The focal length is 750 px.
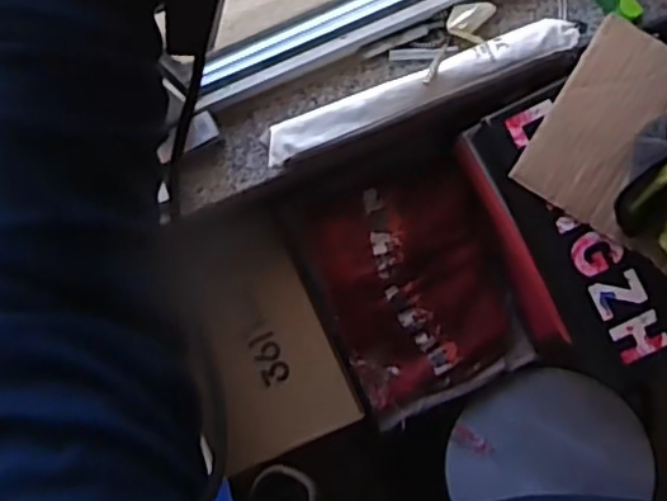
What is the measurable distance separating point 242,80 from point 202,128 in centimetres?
7.0

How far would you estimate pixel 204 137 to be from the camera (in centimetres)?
84.0

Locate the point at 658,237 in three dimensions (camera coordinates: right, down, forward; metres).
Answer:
(0.308, -0.012, 0.713)

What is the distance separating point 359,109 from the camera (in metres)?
0.814

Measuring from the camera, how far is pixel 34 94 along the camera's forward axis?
26.6 centimetres

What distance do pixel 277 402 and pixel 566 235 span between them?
44.1 centimetres

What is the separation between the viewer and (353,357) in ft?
3.293

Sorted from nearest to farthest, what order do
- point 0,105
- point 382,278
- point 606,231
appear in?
point 0,105, point 606,231, point 382,278

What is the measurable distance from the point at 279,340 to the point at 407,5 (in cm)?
44.7

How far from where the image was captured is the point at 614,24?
2.364 ft

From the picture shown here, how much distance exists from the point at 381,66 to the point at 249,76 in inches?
5.84

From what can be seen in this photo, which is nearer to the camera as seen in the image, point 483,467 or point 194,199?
point 194,199

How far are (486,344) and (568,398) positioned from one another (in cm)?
14.8

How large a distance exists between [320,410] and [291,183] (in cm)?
29.6

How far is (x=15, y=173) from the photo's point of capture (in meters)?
0.264

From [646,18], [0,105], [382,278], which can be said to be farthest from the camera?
[382,278]

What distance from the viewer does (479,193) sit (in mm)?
974

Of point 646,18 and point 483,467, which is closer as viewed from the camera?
point 646,18

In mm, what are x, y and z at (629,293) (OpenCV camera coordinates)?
(286, 42, 728)

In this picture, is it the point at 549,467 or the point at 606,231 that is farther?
the point at 549,467

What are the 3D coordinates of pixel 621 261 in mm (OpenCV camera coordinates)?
(279, 11, 728)

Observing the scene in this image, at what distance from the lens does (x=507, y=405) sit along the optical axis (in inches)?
41.31

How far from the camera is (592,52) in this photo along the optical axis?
28.48 inches
